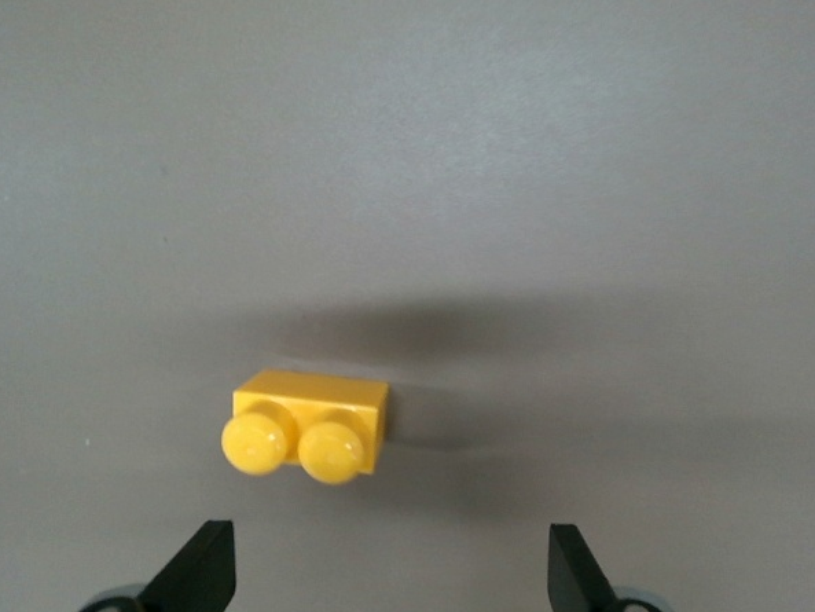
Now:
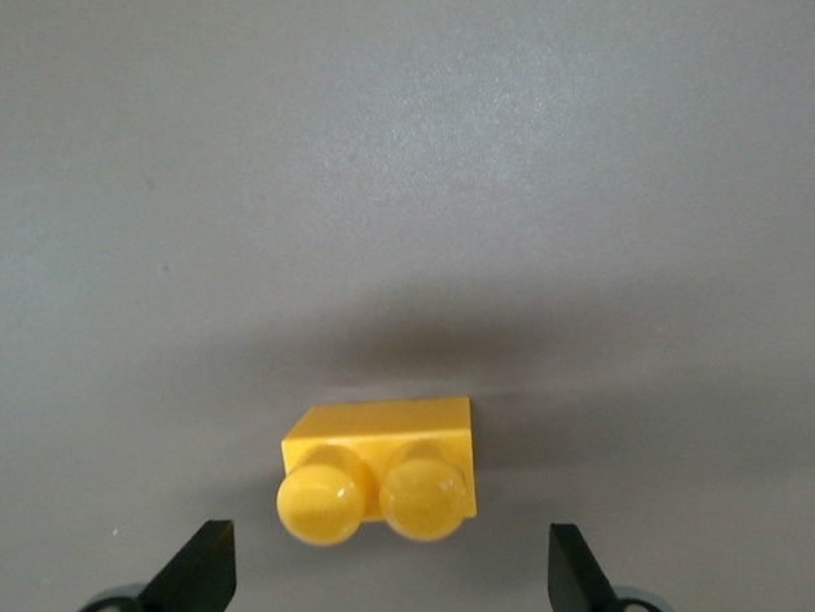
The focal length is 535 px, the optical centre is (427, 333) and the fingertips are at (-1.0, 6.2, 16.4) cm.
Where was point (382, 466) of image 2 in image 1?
[306, 423]
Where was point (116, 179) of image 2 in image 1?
[135, 160]
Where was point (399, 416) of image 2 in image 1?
[328, 388]
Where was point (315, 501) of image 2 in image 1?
[250, 440]
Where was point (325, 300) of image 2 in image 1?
[288, 287]
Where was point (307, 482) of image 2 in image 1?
[247, 425]
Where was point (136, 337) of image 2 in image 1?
[131, 289]
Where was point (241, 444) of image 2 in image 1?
[201, 388]
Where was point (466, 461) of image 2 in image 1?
[370, 430]
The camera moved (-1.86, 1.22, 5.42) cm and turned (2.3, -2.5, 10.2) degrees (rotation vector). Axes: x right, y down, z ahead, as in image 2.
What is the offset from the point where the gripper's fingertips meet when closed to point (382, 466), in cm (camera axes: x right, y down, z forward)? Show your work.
Same point in image 1: (306, 423)
Lens distortion: small
Corrected for the turn = (306, 423) rotated by (-2.3, 2.5, -10.2) degrees = (349, 462)
Parallax in x = 349 − 382 = -33 px
Pixels from centre = 349 − 427 = -78 px
Depth = (focal length × move right − pixels from centre × move ahead) / parallax = (535 × (-1.86) − (-78) × 5.42) / (-33) = (-995.1 − (-422.76)) / (-33) = -572.34 / (-33) = 17.3 cm
Right of the camera = (x − centre x) × depth / focal length = (382 − 427) × 17.3 / 535 = -1.5 cm
Down from the camera = (y − centre y) × depth / focal length = (466 − 333) × 17.3 / 535 = 4.3 cm
From the fingertips = (right, down, depth) − fingertips = (-1.5, 4.3, 17.3) − (-1.0, 6.2, 16.4) = (-0.5, -1.9, 0.9) cm
Is that point where the fingertips would close? no
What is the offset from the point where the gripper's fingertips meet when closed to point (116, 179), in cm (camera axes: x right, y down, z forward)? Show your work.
Same point in image 1: (135, 160)
Lens distortion: small
Corrected for the turn = (135, 160) rotated by (-2.3, 2.5, -10.2) degrees = (144, 237)
Parallax in y = 237 − 179 = 58 px
Pixels from centre = 237 − 333 = -96 px
Depth = (focal length × move down − pixels from centre × move ahead) / parallax = (535 × 1.22 − (-96) × 5.42) / 58 = (652.7 − (-520.32)) / 58 = 1173.02 / 58 = 20.2 cm
Right of the camera ≈ -11.9 cm
Down from the camera ≈ -5.9 cm
From the fingertips = (right, down, depth) − fingertips = (-11.9, -5.9, 20.2) − (-1.0, 6.2, 16.4) = (-10.9, -12.1, 3.8) cm
Is that point where the fingertips would close? no
